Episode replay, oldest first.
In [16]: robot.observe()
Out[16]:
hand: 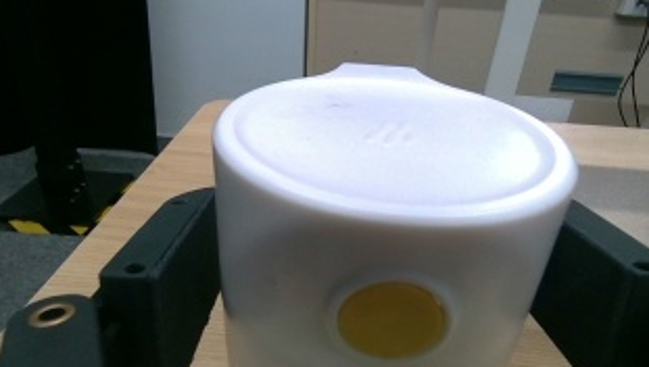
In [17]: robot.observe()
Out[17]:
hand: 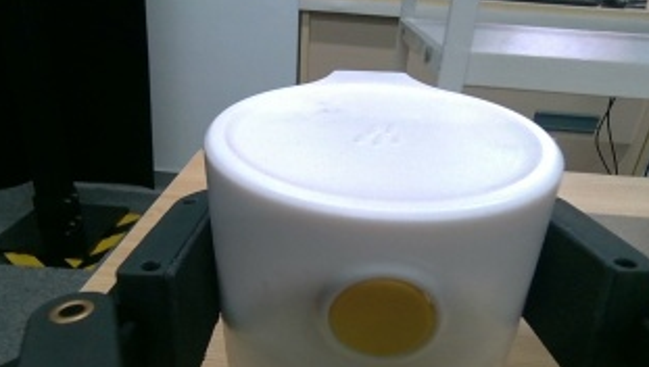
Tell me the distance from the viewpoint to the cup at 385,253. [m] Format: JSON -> {"result_m": 0.06}
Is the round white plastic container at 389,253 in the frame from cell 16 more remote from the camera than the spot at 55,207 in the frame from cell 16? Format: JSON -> {"result": false}
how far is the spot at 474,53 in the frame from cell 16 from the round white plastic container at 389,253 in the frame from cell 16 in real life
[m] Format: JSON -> {"result_m": 1.54}
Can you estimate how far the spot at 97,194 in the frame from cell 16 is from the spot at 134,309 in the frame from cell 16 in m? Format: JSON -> {"result_m": 1.49}
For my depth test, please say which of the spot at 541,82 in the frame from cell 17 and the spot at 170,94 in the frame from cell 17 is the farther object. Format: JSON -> {"result": "spot at 170,94 in the frame from cell 17"}
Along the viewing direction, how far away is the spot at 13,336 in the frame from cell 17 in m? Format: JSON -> {"result_m": 0.99}
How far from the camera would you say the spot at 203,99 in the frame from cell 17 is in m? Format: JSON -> {"result_m": 1.56}
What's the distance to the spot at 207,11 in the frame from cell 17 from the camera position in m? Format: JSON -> {"result_m": 1.44}
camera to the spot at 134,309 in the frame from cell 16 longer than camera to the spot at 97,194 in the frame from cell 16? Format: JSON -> {"result": false}
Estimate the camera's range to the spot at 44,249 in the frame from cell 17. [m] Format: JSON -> {"result_m": 1.30}
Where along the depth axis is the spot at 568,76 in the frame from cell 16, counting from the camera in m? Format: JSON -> {"result_m": 1.46}
